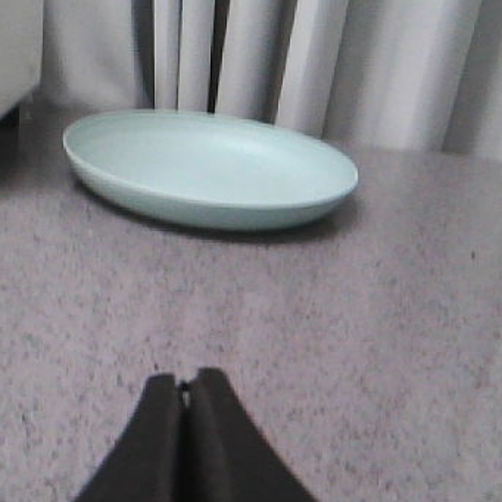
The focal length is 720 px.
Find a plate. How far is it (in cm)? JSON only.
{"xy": [184, 168], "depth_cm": 52.5}
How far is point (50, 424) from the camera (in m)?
0.27
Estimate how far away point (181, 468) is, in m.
0.09
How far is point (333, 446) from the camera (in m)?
0.28
